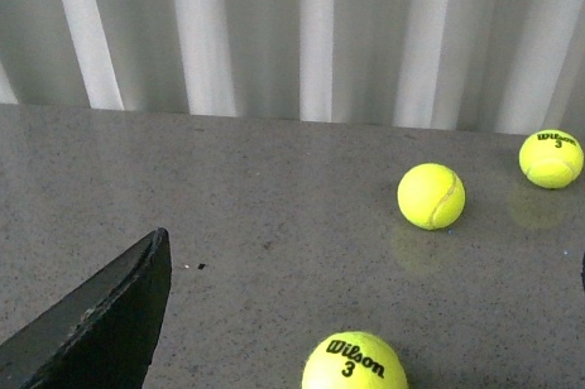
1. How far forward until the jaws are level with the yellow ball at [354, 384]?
113 millimetres
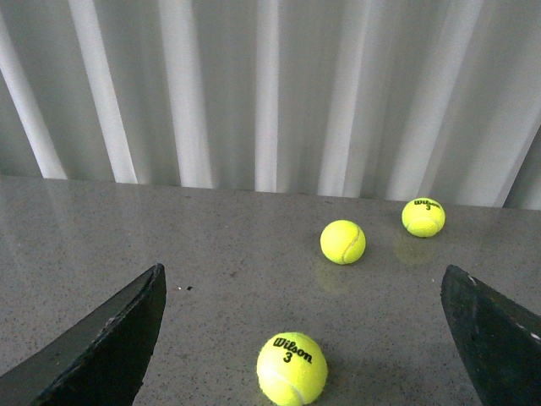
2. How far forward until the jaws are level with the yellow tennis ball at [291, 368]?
114 millimetres
